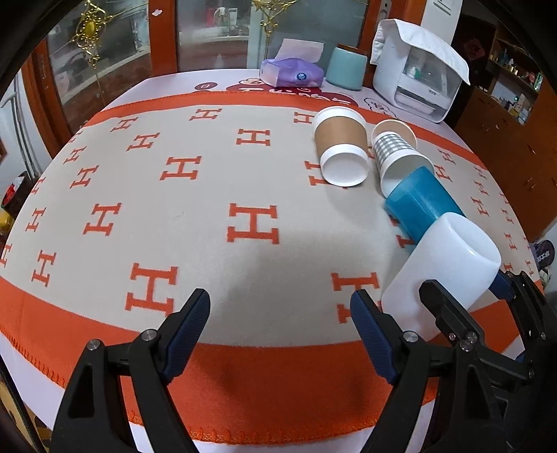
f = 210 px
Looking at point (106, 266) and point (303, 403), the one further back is point (106, 266).
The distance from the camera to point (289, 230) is 20 centimetres.
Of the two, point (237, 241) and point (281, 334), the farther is point (237, 241).
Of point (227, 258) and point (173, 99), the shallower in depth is point (227, 258).
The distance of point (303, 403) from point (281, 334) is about 6 centimetres.
